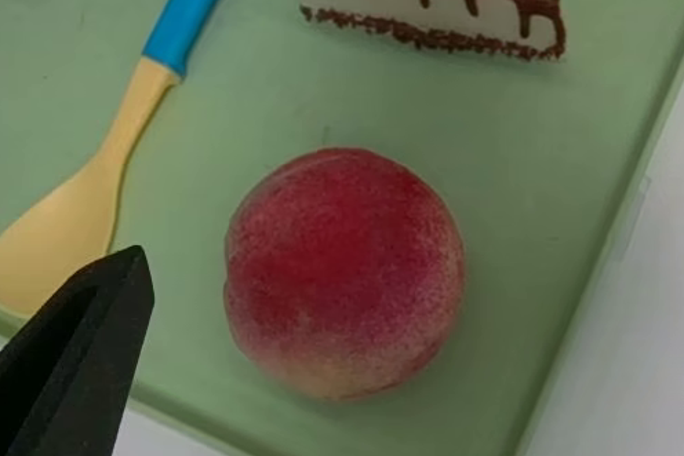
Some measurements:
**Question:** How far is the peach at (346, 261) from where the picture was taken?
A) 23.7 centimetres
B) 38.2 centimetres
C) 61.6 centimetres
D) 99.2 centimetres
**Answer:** A) 23.7 centimetres

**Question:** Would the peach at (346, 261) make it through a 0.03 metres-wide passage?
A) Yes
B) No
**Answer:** B) No

